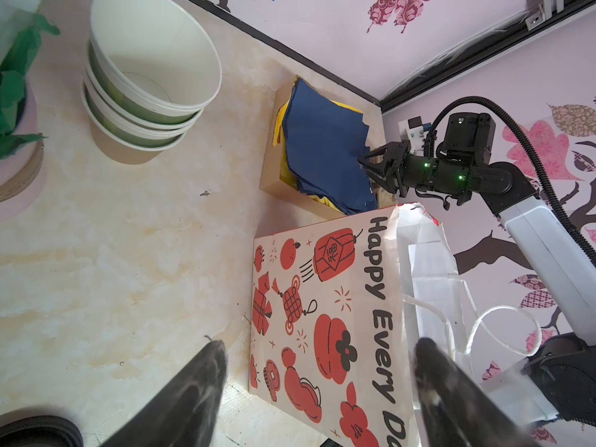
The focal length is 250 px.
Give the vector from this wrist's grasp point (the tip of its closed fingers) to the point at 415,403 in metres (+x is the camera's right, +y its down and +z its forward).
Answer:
(0.080, 0.076, 0.086)

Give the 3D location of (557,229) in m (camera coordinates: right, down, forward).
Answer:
(0.342, 0.008, 0.301)

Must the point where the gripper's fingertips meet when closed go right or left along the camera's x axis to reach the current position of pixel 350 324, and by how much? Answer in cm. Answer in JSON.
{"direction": "right", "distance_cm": 4.2}

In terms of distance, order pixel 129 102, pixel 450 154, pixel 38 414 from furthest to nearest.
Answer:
pixel 450 154, pixel 38 414, pixel 129 102

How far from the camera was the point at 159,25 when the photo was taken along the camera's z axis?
203mm

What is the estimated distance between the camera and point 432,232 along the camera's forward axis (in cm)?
28.8

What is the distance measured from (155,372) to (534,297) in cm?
77.0

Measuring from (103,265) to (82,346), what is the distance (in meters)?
0.075

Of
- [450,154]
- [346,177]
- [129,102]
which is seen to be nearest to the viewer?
[129,102]

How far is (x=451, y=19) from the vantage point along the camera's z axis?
544 millimetres

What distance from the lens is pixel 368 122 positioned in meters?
0.704

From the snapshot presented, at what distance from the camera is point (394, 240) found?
20.9 cm

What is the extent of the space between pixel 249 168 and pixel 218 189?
0.222ft

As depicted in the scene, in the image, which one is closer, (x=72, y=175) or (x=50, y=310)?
(x=50, y=310)

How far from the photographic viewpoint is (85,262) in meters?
0.285

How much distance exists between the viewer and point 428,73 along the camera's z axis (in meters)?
0.699

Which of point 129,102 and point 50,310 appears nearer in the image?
point 129,102

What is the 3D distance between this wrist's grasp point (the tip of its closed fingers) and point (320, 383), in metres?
0.190

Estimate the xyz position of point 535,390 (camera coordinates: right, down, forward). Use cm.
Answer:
(31.2, 20.6, 31.1)

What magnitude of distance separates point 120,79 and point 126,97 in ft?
0.049

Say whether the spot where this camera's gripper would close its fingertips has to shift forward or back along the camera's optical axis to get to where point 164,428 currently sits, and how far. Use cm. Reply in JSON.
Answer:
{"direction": "back", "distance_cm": 3.1}

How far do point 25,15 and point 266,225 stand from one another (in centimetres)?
33.8

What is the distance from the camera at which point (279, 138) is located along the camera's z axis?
436 mm

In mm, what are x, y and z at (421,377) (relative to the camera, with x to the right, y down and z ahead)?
(45, 52, 89)

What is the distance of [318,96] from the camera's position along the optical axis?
0.483 meters

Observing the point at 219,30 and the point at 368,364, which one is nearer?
the point at 368,364

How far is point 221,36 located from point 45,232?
36.5 cm
